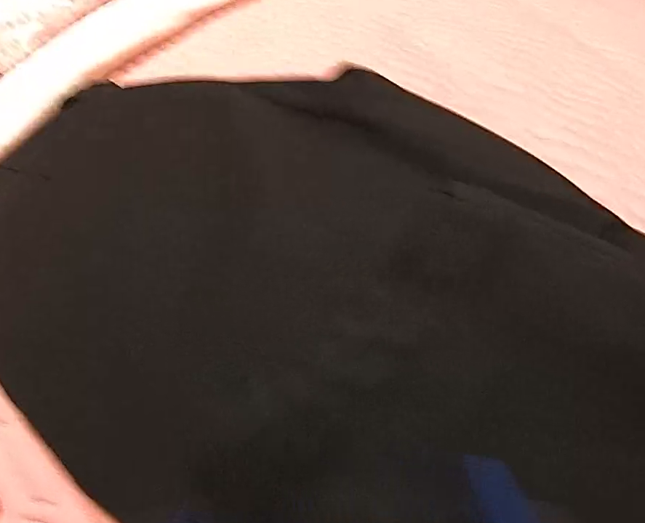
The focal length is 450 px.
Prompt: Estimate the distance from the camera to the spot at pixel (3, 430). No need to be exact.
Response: 7 in.

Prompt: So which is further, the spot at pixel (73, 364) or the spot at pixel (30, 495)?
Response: The spot at pixel (73, 364).

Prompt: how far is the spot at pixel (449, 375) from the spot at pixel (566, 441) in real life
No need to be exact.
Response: 2 in.

